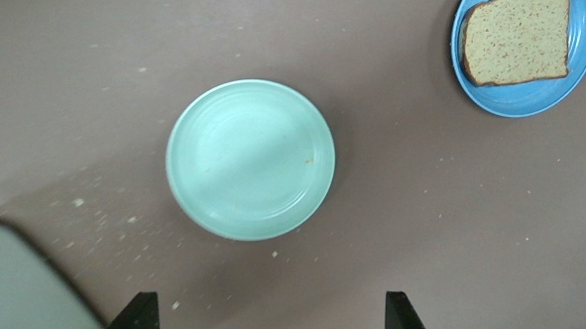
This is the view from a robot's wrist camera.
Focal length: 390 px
Question: Seen from my wrist camera, is the top slice above or below my line, and how far (cm)?
Answer: Up 18 cm.

Question: How far should you strafe to line up with the top slice (cm)?
Answer: Right 27 cm.

Question: How far does the arm still need to advance before the fingertips are even with the top slice (cm)?
Answer: 31 cm.

